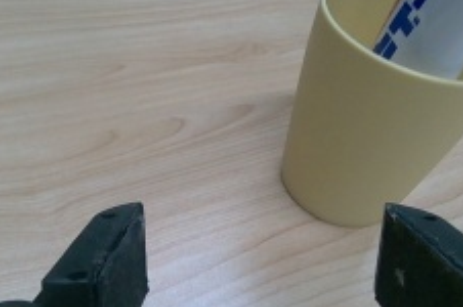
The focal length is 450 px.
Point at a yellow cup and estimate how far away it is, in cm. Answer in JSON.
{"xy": [384, 115], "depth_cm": 17.7}
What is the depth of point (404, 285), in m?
0.091
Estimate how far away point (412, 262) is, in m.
0.087
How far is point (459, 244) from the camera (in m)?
0.081
